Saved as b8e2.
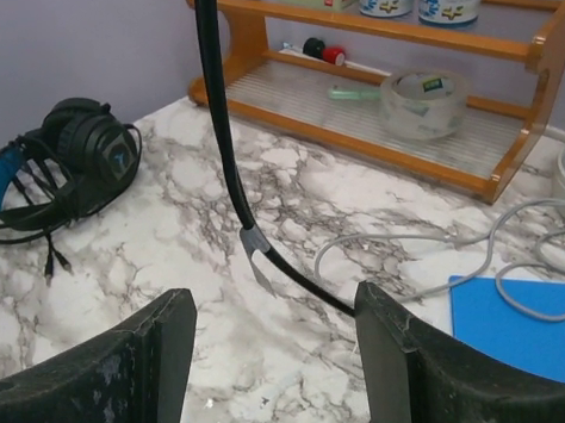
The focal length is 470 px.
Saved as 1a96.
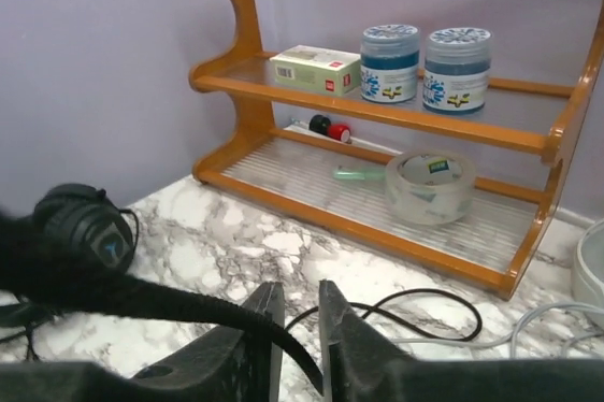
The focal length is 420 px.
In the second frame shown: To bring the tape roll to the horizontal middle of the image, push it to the left.
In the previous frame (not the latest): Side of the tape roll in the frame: right.
